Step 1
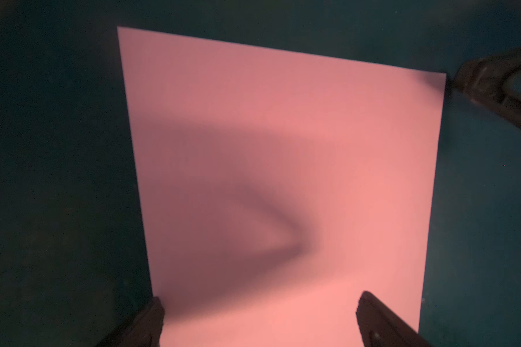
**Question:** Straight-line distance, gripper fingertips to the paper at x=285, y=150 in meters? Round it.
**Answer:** 0.07 m

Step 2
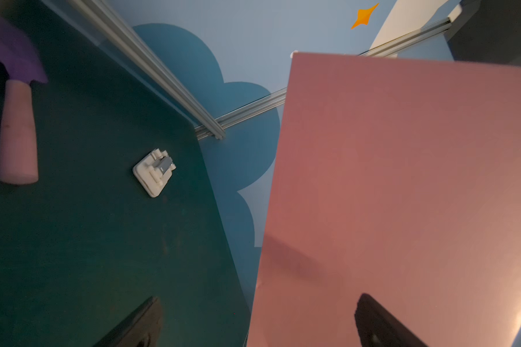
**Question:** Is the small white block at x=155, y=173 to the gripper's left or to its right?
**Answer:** Left

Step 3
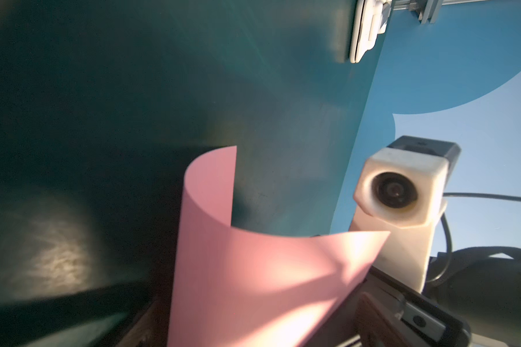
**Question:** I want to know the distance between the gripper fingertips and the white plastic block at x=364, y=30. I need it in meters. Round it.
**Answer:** 0.30 m

